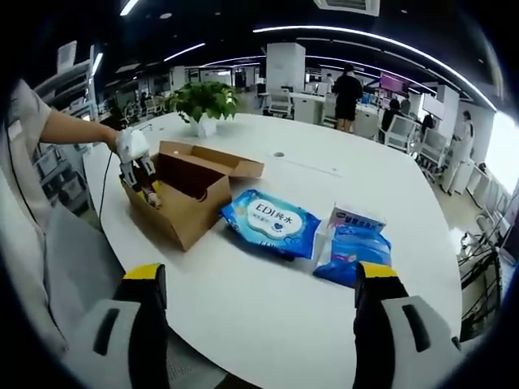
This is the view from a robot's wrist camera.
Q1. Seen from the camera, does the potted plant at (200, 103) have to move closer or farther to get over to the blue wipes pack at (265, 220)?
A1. closer

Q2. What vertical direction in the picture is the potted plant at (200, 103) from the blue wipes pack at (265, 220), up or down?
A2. up

